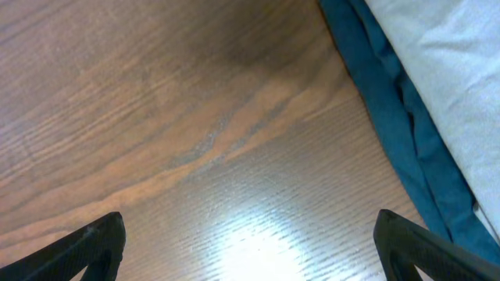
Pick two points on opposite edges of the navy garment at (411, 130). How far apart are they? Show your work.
Real size ≈ 4.0 cm
Edge pixels: (383, 146), (431, 120)
Apparent size = √((431 - 383)² + (146 - 120)²) = 55 px
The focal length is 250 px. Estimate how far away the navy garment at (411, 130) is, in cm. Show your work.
Distance from the camera = focal length · real size / apparent size = 250 · 4.0 / 55 = 18.2 cm
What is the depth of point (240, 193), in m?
0.22
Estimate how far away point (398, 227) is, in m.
0.08
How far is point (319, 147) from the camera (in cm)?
20.9
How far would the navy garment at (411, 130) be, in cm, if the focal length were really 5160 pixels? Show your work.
Distance from the camera = focal length · real size / apparent size = 5160 · 4.0 / 55 = 375.3 cm
